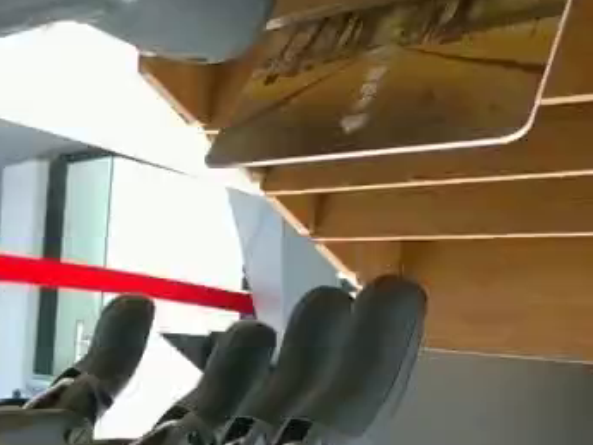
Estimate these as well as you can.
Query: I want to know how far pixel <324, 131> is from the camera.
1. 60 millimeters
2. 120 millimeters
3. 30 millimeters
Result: 2
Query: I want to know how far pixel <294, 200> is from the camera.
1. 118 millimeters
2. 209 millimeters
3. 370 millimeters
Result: 2
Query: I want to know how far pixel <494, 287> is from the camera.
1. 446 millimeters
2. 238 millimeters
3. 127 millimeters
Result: 2
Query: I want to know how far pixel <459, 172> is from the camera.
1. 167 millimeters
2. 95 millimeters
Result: 1
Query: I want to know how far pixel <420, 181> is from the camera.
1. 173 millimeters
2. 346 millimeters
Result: 1
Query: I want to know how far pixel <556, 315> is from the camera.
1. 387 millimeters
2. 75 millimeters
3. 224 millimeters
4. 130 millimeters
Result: 3
